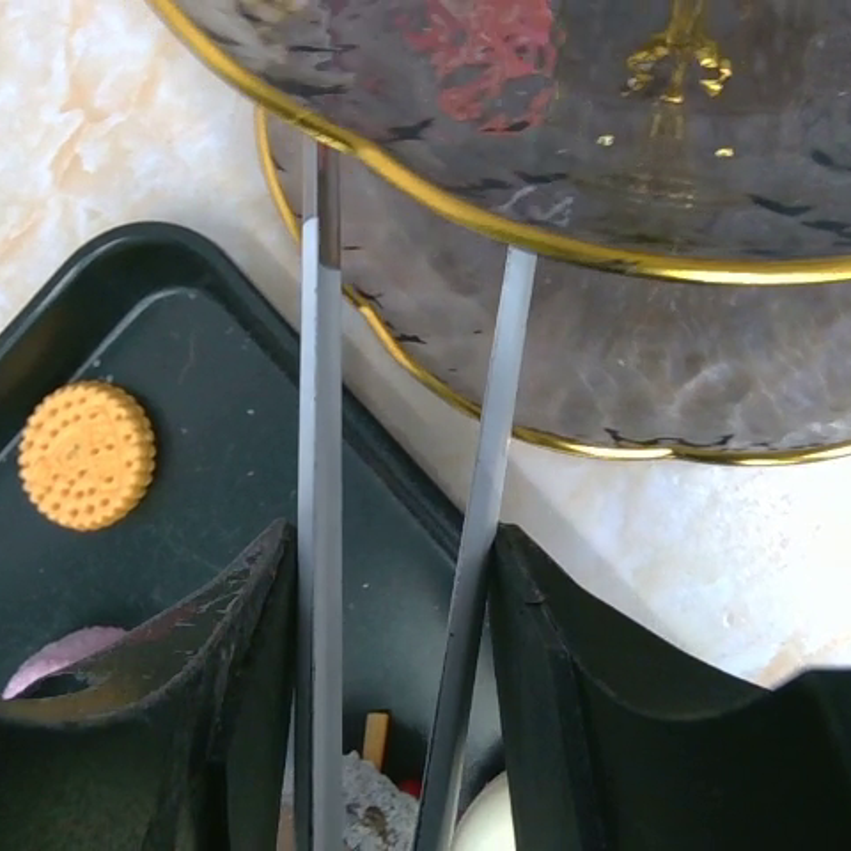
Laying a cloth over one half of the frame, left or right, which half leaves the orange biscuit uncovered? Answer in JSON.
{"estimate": "right"}
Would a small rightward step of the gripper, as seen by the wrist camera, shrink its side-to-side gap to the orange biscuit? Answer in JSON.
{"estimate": "no"}
